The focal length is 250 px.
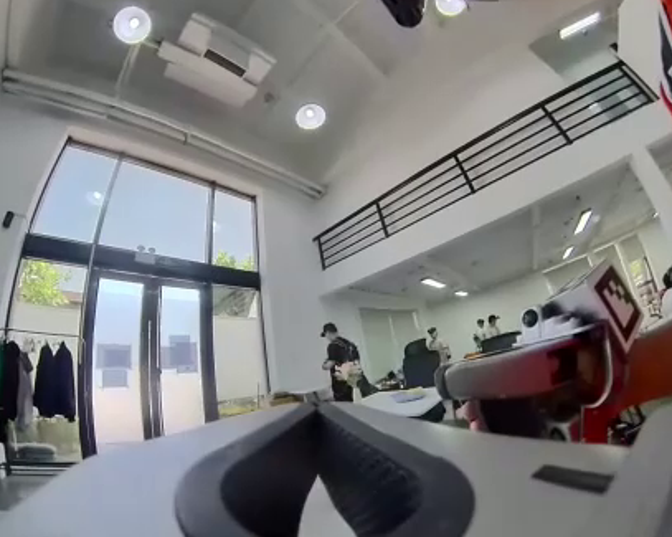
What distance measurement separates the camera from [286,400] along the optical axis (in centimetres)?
279.9

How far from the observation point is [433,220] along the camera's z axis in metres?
3.319

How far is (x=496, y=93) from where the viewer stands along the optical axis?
9.737ft

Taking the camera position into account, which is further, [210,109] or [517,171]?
[210,109]

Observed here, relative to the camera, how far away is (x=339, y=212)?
4.678 m

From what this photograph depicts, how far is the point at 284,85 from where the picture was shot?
362.7cm

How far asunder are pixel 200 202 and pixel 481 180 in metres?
4.135

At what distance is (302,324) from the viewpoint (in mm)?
3972

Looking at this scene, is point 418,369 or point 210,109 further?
point 210,109

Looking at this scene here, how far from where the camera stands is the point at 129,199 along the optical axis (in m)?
2.709

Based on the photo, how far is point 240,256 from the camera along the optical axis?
3.796m

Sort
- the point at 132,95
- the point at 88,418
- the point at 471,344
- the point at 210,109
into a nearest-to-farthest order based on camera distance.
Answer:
the point at 88,418 → the point at 132,95 → the point at 210,109 → the point at 471,344

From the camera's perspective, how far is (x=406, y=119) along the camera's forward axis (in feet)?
12.882

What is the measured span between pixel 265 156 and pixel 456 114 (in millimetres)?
3296

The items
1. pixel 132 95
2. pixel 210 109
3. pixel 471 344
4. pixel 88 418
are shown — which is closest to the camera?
pixel 88 418

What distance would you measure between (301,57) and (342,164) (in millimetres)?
2068

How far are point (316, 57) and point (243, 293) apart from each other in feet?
12.746

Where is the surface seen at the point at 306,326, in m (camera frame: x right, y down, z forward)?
(-0.475, 0.950, 4.015)

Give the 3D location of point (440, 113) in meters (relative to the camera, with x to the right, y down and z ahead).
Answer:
(1.672, -2.430, 3.560)

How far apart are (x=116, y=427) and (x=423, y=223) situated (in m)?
4.492

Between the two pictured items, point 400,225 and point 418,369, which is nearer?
point 418,369

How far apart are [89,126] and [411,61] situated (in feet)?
16.467

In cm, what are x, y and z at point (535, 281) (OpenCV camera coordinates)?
(509.7, 26.8, 564.4)
